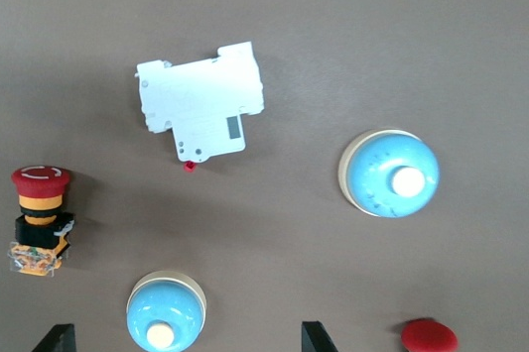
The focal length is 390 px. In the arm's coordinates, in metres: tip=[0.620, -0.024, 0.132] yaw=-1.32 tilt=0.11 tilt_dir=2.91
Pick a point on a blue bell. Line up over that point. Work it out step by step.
Blue bell: pixel (164, 313)
Going straight down, the gripper lands at: (207, 227)
Offset right in the image: about -0.029 m
Offset up in the image: about -0.054 m
Image right, in the arm's axes = (cos(yaw), sin(yaw)) = (cos(-1.32), sin(-1.32)) = (0.248, -0.969)
Image up, in the arm's axes = (-sin(yaw), cos(yaw)) = (0.969, 0.248)
Move = offset right * image right + offset up * image up = -0.029 * (0.248, -0.969) + (-0.054) * (0.969, 0.248) = (-0.060, 0.015) m
Target = tip + move = (0.620, -0.024) + (-0.060, 0.015) = (0.560, -0.009) m
Length of the move = sqrt((-0.060)^2 + 0.015^2) = 0.062 m
Lined up before moving (within 0.02 m)? 0.062 >= 0.02, so no
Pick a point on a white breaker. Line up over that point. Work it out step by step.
White breaker: pixel (201, 101)
Going straight down, the gripper lands at: (207, 227)
Offset right in the image: about 0.001 m
Offset up in the image: about 0.096 m
Image right, in the arm's axes = (cos(yaw), sin(yaw)) = (cos(-1.32), sin(-1.32)) = (0.248, -0.969)
Image up, in the arm's axes = (-sin(yaw), cos(yaw)) = (0.969, 0.248)
Move = offset right * image right + offset up * image up = 0.001 * (0.248, -0.969) + 0.096 * (0.969, 0.248) = (0.093, 0.023) m
Target = tip + move = (0.620, -0.024) + (0.093, 0.023) = (0.713, -0.001) m
Length of the move = sqrt(0.093^2 + 0.023^2) = 0.096 m
Lined up before moving (within 0.02 m)? 0.096 >= 0.02, so no
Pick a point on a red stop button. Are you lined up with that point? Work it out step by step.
Red stop button: pixel (38, 219)
Going straight down, the gripper lands at: (207, 227)
Offset right in the image: about -0.119 m
Offset up in the image: about 0.016 m
Image right, in the arm's axes = (cos(yaw), sin(yaw)) = (cos(-1.32), sin(-1.32)) = (0.248, -0.969)
Image up, in the arm's axes = (-sin(yaw), cos(yaw)) = (0.969, 0.248)
Move = offset right * image right + offset up * image up = -0.119 * (0.248, -0.969) + 0.016 * (0.969, 0.248) = (-0.014, 0.119) m
Target = tip + move = (0.620, -0.024) + (-0.014, 0.119) = (0.606, 0.095) m
Length of the move = sqrt((-0.014)^2 + 0.119^2) = 0.120 m
Lined up (within 0.02 m)? 0.120 >= 0.02, so no
